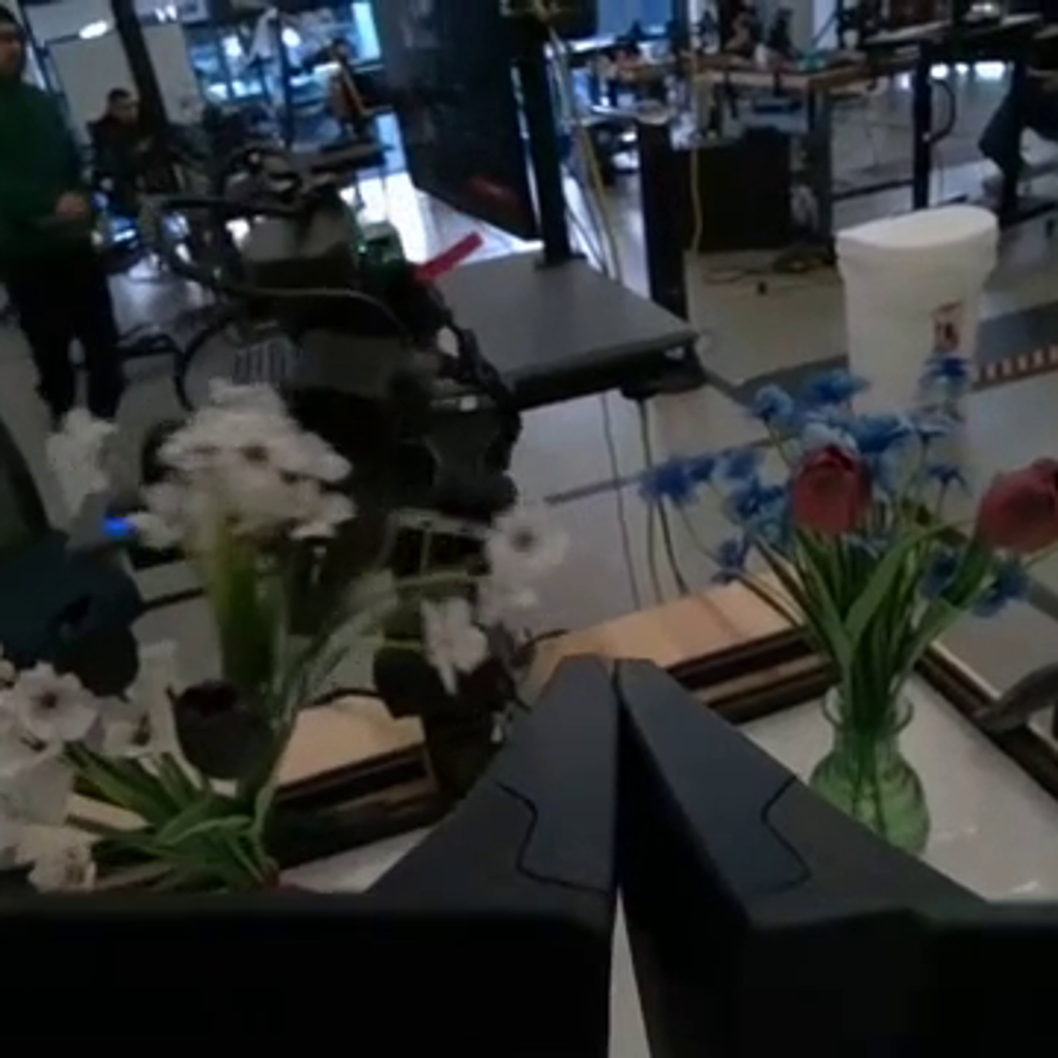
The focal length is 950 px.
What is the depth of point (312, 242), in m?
0.47
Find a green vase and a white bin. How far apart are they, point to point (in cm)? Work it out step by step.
Green vase: pixel (862, 777), depth ≈ 56.2 cm
White bin: pixel (921, 254), depth ≈ 282.1 cm
Gap across the image ≈ 139.1 cm
Depth gap = 282.1 - 56.2 = 225.9 cm
Straight-line distance = √(gap across the image² + depth gap²) = √(139.1² + 225.9²) = 265.3 cm
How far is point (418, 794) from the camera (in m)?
0.71
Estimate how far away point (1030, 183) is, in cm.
497.4
